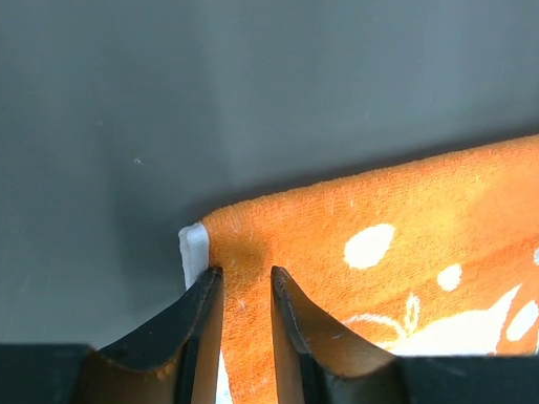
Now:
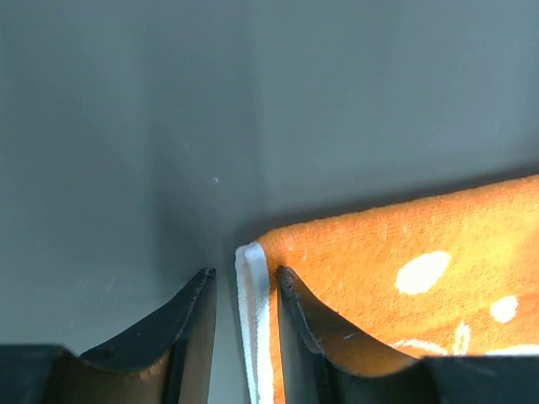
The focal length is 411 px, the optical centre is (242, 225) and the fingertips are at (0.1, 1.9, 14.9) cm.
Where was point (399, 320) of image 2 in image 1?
[351, 296]
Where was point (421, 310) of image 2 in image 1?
[372, 284]
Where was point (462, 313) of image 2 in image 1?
[411, 284]
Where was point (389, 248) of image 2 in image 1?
[336, 222]
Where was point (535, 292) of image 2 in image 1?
[476, 259]
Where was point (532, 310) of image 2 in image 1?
[474, 276]
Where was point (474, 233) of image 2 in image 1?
[418, 205]
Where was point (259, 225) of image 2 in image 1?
[204, 205]
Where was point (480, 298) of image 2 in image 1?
[427, 268]
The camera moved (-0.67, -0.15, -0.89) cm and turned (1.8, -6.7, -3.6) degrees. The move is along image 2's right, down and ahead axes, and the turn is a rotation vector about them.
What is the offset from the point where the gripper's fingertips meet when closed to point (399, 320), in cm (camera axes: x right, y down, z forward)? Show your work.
Same point in image 1: (351, 296)
Lens distortion: small
With the camera's turn undone = (351, 296) rotated by (-1.8, 6.7, 3.6) degrees = (400, 321)
Shift in x = 400 − 399 = 1 px, too small to triangulate
Estimated depth ≈ 18.0 cm
Right of the camera = (x − centre x) × depth ÷ focal length = (399 − 242) × 18.0 ÷ 411 = 6.9 cm
Down from the camera = (y − centre y) × depth ÷ focal length = (320 − 225) × 18.0 ÷ 411 = 4.2 cm
From the fingertips = (right, down, depth) − fingertips = (6.9, 4.2, 18.0) − (0.1, 1.9, 14.9) = (6.8, 2.3, 3.1) cm
Between the fingers? no
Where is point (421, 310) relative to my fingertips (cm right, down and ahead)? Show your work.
Same point in image 1: (372, 284)
Lens distortion: small
With the camera's turn undone = (372, 284) rotated by (-1.8, 6.7, 3.6) degrees = (423, 310)
Shift in x = 423 − 421 = 2 px, too small to triangulate
Estimated depth ≈ 18.2 cm
Right of the camera = (x − centre x) × depth ÷ focal length = (421 − 242) × 18.2 ÷ 411 = 7.9 cm
Down from the camera = (y − centre y) × depth ÷ focal length = (310 − 225) × 18.2 ÷ 411 = 3.8 cm
From the fingertips = (right, down, depth) − fingertips = (7.9, 3.8, 18.2) − (0.1, 1.9, 14.9) = (7.8, 1.9, 3.3) cm
Between the fingers? no
